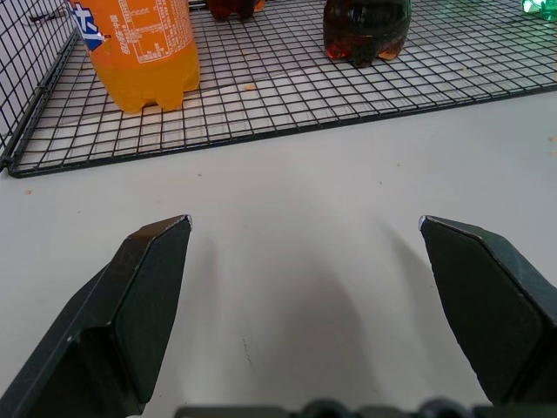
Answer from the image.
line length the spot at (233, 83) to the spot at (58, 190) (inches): 5.4
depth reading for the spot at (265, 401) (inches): 4.1
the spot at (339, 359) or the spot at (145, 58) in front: spot at (339, 359)
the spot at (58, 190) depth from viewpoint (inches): 6.9
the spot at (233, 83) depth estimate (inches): 9.8
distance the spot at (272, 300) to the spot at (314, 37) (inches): 10.3
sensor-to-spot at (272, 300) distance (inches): 5.0
